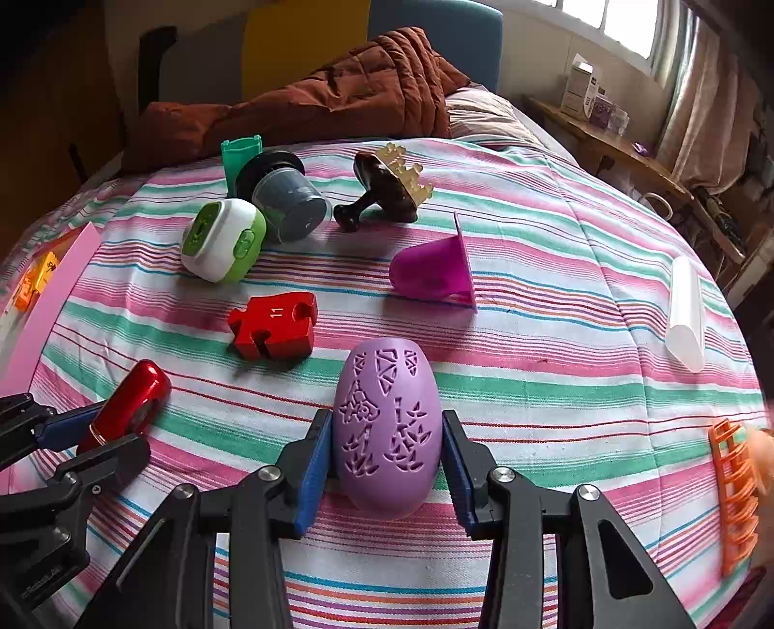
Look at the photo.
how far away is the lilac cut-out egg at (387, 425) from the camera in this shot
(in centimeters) It's roughly 10.0 cm from the lens.
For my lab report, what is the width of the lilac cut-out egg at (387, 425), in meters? 0.041 m wide.
